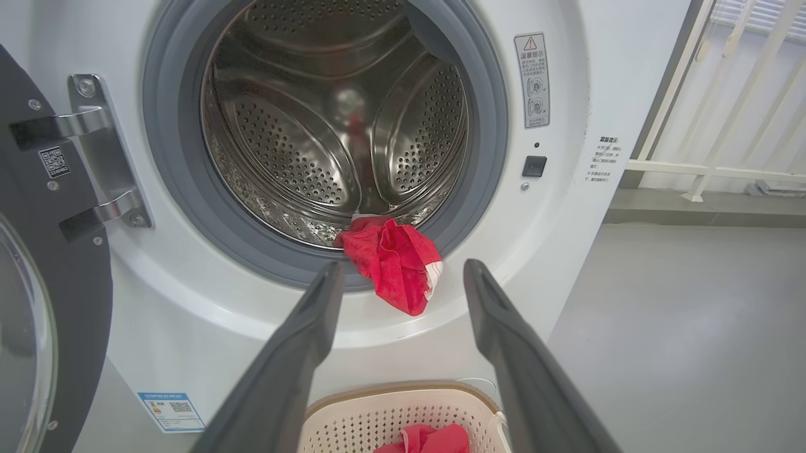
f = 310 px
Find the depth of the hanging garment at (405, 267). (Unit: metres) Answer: Roughly 0.333 metres from the viewpoint.
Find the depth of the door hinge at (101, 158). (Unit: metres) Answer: Roughly 0.245 metres from the viewpoint.
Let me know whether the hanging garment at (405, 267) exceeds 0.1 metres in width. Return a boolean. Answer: False
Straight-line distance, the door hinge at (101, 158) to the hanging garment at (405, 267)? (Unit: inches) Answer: ~11.4 inches
